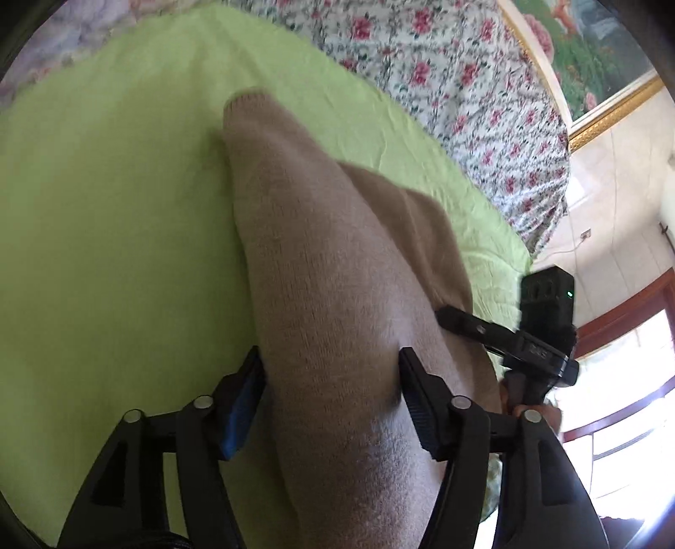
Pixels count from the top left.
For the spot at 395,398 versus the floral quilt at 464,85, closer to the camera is the spot at 395,398.
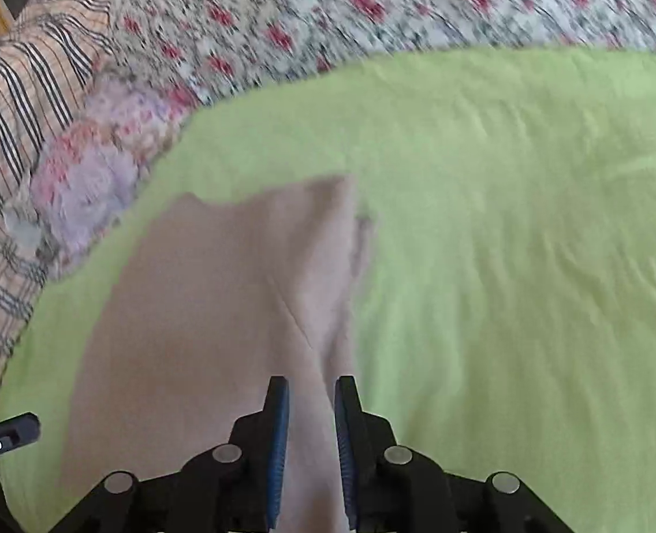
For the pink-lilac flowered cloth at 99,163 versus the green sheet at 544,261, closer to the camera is the green sheet.
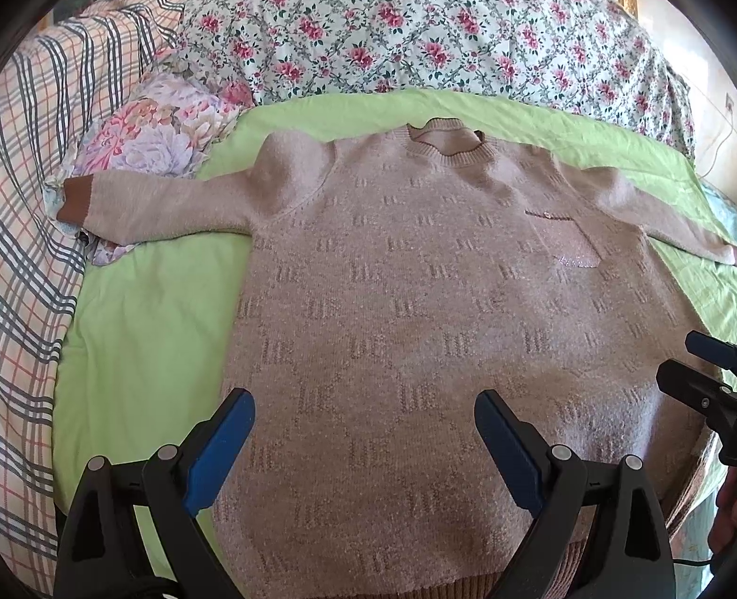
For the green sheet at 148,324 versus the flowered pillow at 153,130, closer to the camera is the green sheet.
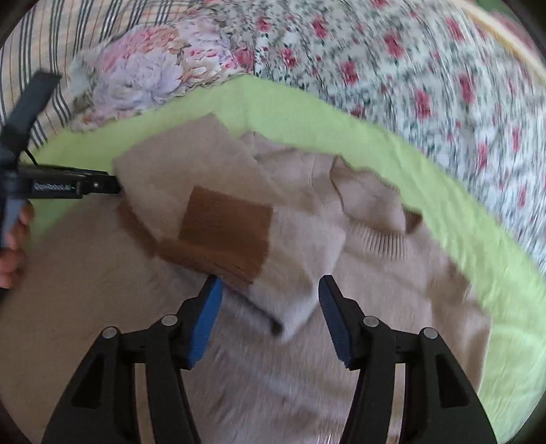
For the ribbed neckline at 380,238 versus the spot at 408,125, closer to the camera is the ribbed neckline at 380,238.
